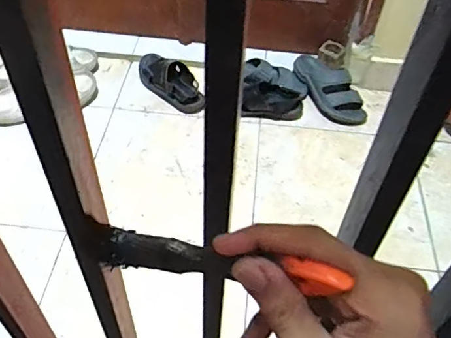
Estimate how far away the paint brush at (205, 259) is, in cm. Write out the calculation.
Edges: (88, 240), (351, 289)
Physical span parallel to the image plane ≈ 14.5 cm
Apparent span = sqrt((351 - 88)^2 + (289 - 240)^2) = 268 px
Focal length ≈ 470 px
Distance = focal length * physical span / apparent span = 470 * 14.5 / 268 = 25.4 cm
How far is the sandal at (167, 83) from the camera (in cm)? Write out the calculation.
Edges: (140, 59), (205, 105)
Physical span parallel to the image plane ≈ 21.9 cm
Apparent span = sqrt((205 - 140)^2 + (105 - 59)^2) = 80 px
Distance = focal length * physical span / apparent span = 470 * 21.9 / 80 = 128.7 cm
